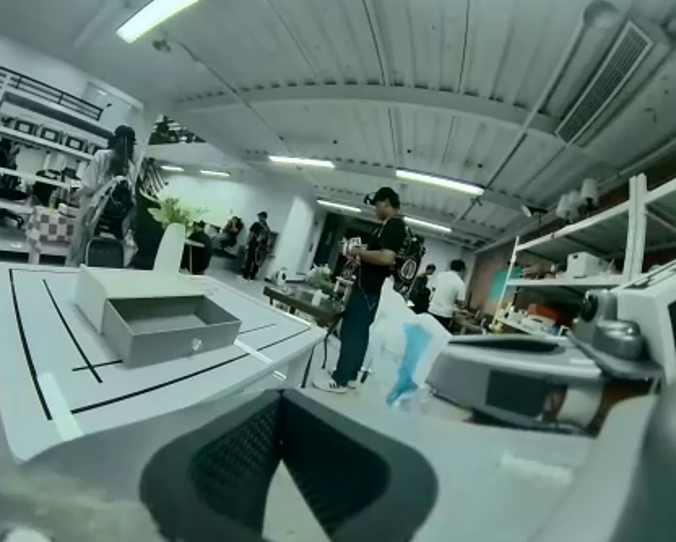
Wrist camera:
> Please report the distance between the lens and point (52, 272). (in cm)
~33.6 cm
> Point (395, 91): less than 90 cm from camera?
nope
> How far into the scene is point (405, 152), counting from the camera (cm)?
~335.8 cm
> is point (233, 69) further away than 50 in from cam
yep
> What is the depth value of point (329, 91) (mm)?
~2264 mm
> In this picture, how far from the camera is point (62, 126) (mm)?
~1411 mm
